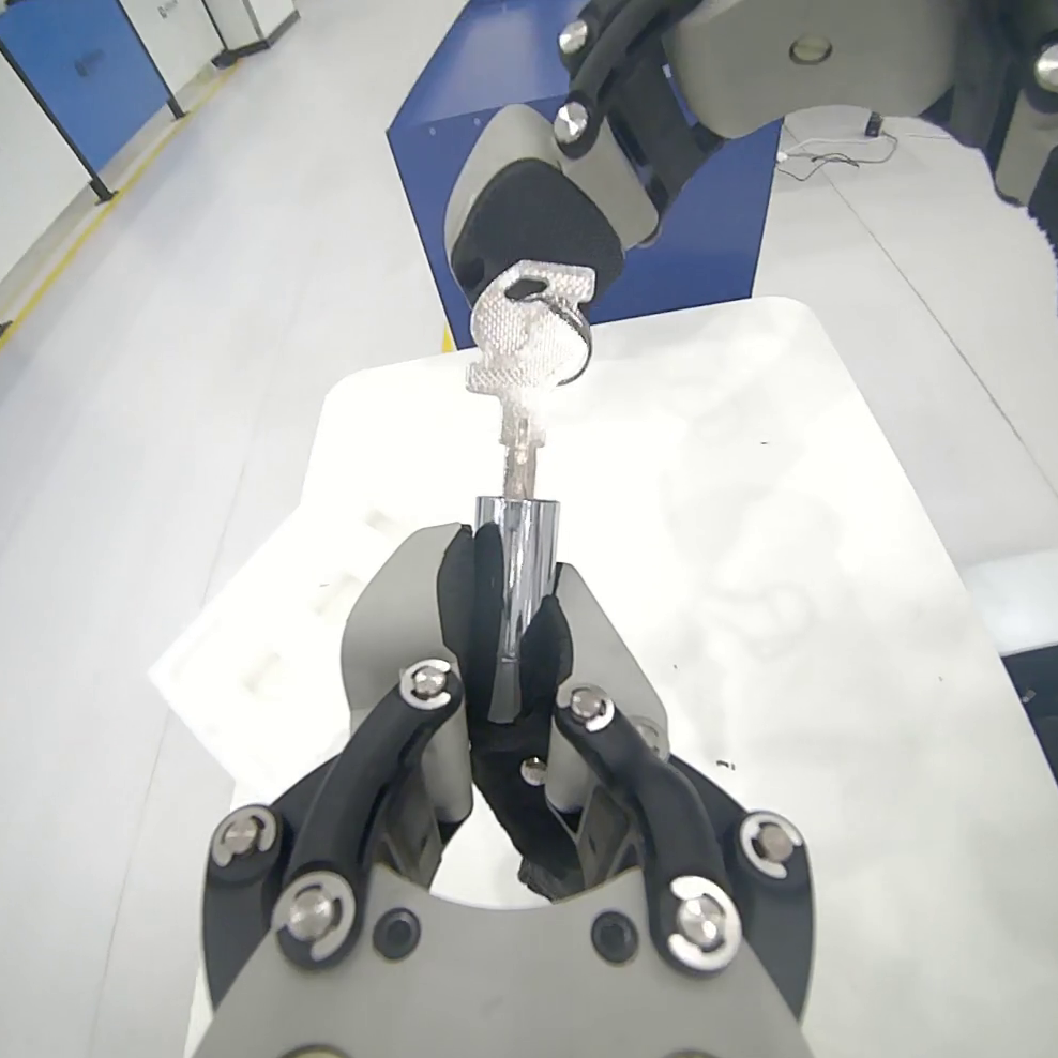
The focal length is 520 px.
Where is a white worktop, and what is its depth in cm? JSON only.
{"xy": [817, 644], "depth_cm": 38.6}
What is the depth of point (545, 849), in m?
0.11
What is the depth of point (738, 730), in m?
0.37
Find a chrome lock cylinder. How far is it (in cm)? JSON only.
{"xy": [519, 558], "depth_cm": 10.7}
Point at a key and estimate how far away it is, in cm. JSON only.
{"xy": [528, 332], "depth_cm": 11.6}
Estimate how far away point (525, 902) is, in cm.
33.9
